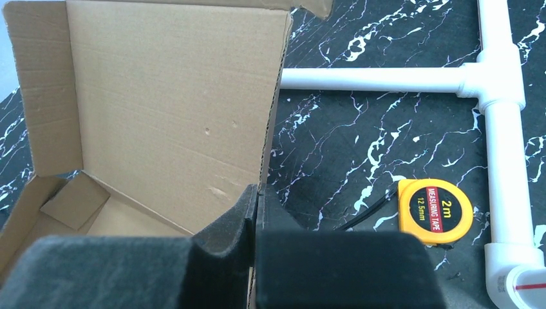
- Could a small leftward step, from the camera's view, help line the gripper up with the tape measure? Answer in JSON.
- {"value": "no"}
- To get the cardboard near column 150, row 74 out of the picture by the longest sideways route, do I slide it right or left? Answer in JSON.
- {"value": "right"}
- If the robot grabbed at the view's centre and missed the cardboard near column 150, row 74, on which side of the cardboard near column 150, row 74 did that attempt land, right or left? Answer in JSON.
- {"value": "right"}
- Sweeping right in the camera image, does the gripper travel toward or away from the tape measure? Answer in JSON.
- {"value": "toward"}
